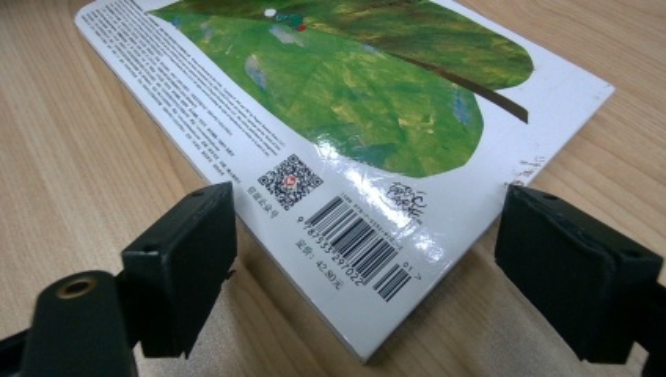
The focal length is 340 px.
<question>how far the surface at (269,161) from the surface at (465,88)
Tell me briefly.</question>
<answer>approx 7 cm</answer>
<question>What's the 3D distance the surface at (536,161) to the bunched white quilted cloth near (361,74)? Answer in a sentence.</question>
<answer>I can't find the bunched white quilted cloth in this picture.</answer>
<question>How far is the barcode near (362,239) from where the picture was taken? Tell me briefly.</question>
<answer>Estimated at 10 cm.</answer>
